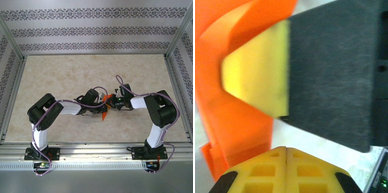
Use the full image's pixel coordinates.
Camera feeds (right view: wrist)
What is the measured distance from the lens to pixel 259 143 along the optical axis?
3.90 inches

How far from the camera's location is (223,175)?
0.060 meters

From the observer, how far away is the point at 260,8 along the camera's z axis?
84mm

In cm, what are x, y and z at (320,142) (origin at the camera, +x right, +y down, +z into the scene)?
(2.8, 4.5, 15.5)

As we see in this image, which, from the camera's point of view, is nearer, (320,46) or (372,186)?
(320,46)

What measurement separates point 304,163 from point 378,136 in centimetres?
3.3

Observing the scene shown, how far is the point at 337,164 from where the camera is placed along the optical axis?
0.619 ft

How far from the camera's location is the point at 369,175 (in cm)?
30.0

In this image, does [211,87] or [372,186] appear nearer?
[211,87]

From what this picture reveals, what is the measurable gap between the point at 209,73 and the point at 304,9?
9.1 centimetres

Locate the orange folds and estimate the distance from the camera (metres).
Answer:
[231, 124], 0.084 metres

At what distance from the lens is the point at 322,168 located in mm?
67

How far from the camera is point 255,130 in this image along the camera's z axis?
96mm

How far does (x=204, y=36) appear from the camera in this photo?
0.069m

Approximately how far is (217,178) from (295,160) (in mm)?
43

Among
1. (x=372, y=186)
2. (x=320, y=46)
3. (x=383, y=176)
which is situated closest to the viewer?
(x=320, y=46)

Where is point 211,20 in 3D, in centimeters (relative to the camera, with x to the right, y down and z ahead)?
(-3.7, -3.5, 7.1)
